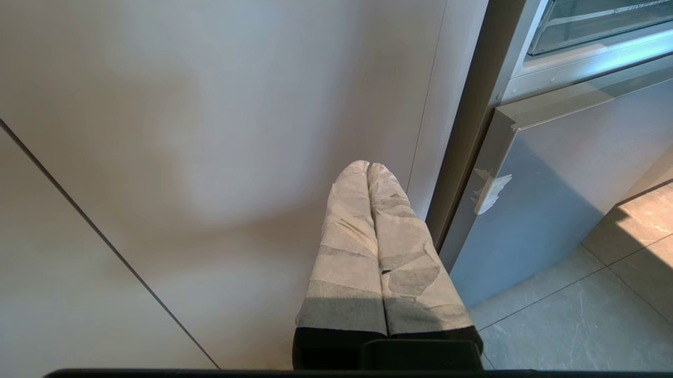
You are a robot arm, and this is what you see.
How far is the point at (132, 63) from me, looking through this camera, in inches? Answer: 12.1in
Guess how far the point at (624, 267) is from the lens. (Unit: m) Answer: 1.240m
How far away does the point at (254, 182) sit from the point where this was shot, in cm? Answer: 46.9cm
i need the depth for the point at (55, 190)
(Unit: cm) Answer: 35.9cm
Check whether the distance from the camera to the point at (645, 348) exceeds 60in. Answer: no
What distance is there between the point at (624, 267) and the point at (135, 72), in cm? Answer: 159.5cm
